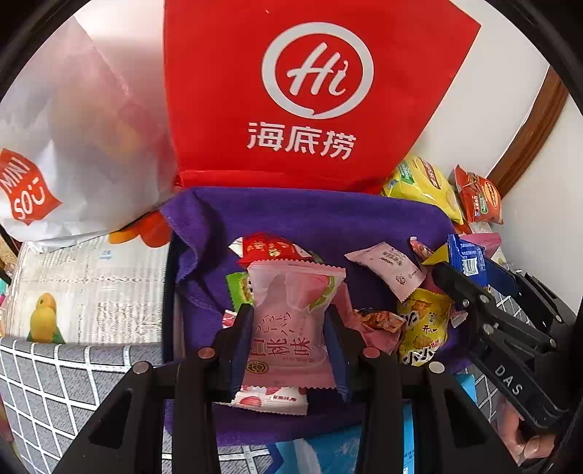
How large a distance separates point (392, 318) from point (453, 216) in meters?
0.258

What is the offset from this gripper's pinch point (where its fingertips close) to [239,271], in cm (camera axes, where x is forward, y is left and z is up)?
(6.1, 4.1, 1.9)

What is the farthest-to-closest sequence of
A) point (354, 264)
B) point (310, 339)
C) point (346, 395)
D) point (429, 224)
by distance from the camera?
point (429, 224) > point (354, 264) > point (310, 339) > point (346, 395)

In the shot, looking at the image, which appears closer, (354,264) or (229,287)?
(229,287)

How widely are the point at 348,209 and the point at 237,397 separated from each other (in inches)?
8.17

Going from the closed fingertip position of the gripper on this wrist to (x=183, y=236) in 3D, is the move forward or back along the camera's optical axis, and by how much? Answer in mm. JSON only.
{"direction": "forward", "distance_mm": 33}

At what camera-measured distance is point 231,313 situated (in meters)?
0.147

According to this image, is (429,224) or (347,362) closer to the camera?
(347,362)

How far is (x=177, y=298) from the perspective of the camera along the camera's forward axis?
0.512ft

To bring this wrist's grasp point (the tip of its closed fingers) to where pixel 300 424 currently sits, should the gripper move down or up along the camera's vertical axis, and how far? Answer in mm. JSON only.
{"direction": "down", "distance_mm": 74}

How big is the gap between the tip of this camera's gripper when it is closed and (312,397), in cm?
7.7

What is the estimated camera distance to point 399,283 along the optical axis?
0.178 m

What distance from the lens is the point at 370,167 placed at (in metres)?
0.203

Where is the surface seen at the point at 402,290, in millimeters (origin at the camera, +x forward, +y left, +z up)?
(175, -99, -32)

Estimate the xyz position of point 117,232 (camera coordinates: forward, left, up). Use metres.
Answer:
(0.190, 0.182, 0.023)

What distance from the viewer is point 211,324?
159mm

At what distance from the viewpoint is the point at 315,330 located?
10.4 centimetres

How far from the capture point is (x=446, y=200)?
0.279 meters

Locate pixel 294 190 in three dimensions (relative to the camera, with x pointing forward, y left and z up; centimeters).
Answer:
(21.3, -0.7, 6.1)

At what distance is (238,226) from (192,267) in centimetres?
7.2

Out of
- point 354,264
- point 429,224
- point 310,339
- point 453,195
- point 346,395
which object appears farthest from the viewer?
point 453,195

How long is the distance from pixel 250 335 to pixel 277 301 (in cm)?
2.1

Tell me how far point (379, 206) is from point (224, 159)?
0.173 m

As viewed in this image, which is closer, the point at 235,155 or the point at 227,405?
the point at 227,405

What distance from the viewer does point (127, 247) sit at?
0.184 m

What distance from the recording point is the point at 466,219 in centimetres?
33.5

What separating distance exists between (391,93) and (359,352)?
7.21 inches
